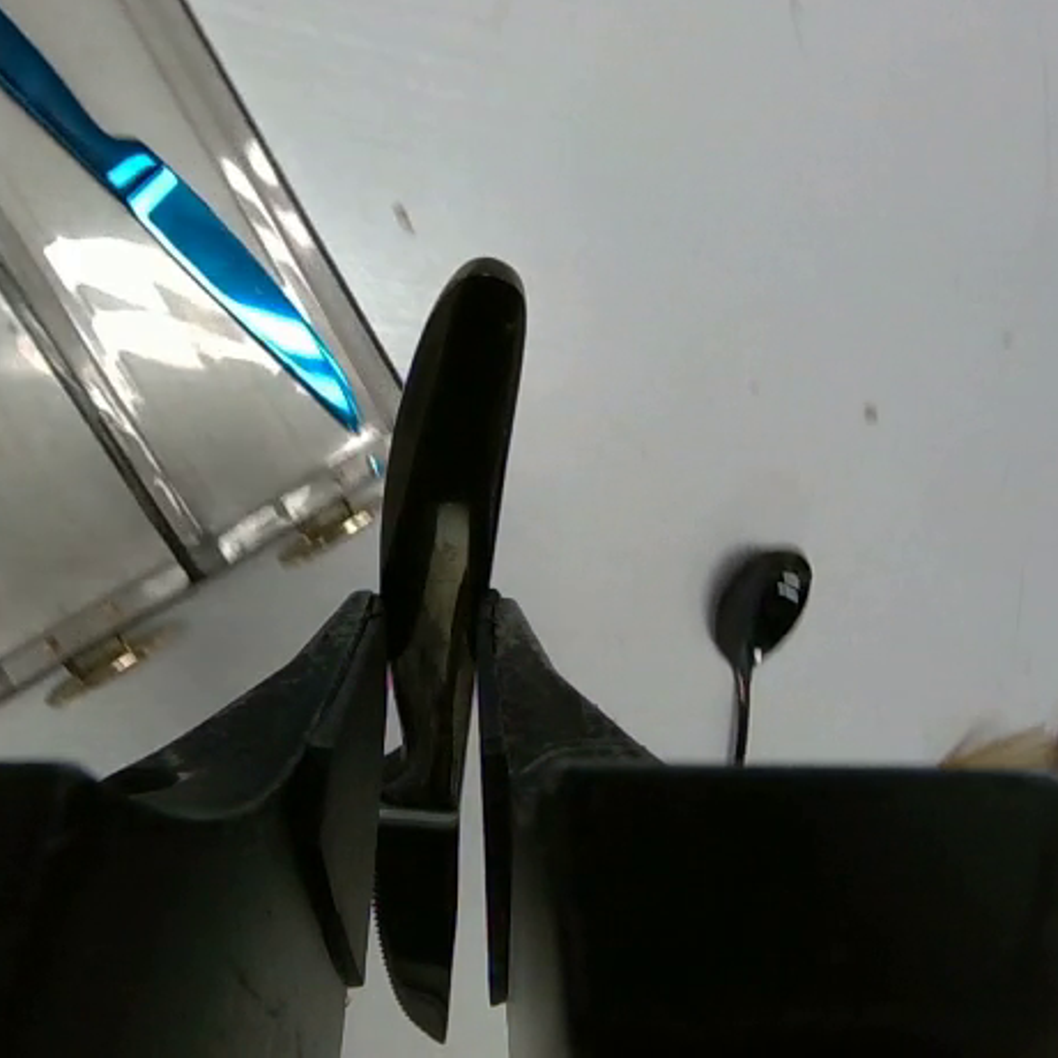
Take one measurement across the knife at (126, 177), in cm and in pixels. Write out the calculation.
Physical size ≈ 1.9 cm
Edge pixels: (110, 194), (150, 153)
Apparent size = √((150 - 110)² + (194 - 153)²) = 57 px
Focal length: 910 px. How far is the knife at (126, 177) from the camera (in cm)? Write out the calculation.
Distance = focal length · physical size / apparent size = 910 · 1.9 / 57 = 30.3 cm
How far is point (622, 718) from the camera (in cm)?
36.1
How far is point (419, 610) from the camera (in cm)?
14.0
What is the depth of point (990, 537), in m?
0.39
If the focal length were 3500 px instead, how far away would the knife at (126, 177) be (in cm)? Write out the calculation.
Distance = focal length · physical size / apparent size = 3500 · 1.9 / 57 = 116.7 cm
